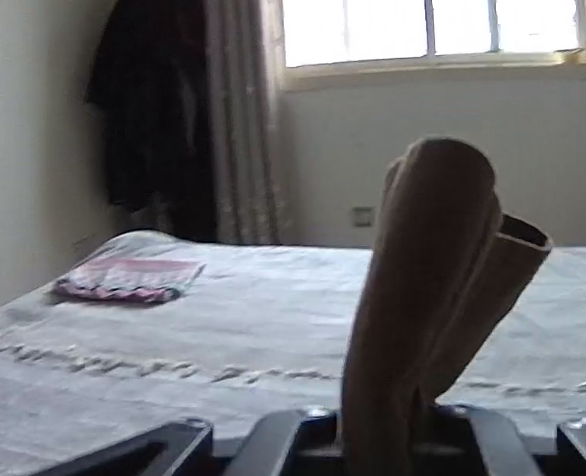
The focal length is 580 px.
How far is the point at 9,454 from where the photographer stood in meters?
0.622

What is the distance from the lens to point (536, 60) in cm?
212.8

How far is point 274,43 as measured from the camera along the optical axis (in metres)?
2.358

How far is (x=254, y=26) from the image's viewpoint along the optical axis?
2.271 m

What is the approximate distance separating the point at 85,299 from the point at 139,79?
4.250 ft

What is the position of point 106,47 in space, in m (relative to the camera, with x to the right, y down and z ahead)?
(-0.780, -0.773, 2.195)

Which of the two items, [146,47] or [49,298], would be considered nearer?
[49,298]

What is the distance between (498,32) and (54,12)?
1.840 m

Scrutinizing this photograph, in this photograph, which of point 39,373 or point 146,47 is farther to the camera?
point 146,47

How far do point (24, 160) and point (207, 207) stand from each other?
2.710ft

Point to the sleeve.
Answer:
(434,306)

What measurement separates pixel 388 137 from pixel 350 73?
0.316 meters

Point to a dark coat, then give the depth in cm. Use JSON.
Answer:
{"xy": [154, 88], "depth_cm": 224.8}

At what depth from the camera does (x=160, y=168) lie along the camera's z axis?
2335mm

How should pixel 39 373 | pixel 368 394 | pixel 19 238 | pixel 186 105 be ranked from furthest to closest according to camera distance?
pixel 186 105, pixel 19 238, pixel 39 373, pixel 368 394

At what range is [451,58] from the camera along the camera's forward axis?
89.98 inches

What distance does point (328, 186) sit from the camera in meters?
2.479

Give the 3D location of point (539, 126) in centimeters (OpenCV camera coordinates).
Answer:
(98.1, -45.6, 214.0)

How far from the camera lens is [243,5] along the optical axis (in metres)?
2.263
